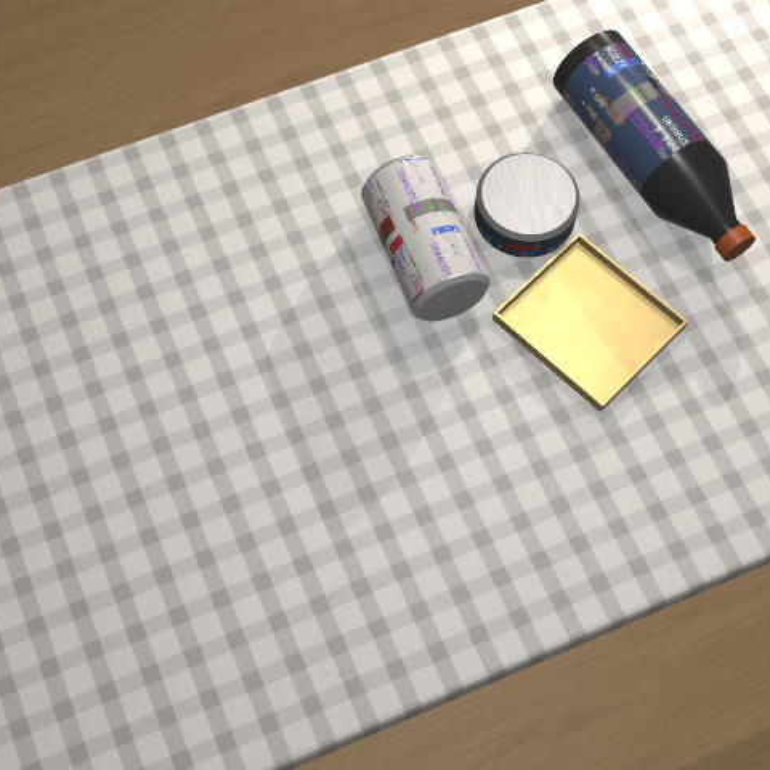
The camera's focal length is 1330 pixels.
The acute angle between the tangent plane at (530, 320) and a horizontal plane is 0 degrees.
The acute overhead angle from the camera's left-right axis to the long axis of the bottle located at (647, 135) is 59 degrees.
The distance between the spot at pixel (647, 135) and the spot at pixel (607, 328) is 6.3 in.
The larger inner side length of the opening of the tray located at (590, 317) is 4.4 in.
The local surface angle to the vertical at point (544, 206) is 90 degrees.
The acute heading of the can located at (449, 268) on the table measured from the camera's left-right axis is 69 degrees.
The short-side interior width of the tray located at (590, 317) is 3.9 in.
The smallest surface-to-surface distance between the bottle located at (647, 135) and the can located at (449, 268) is 5.3 in.
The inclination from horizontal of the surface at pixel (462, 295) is 90 degrees.
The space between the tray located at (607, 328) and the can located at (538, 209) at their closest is 0.2 in.
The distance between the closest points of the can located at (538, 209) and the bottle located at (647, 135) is 1.6 in.
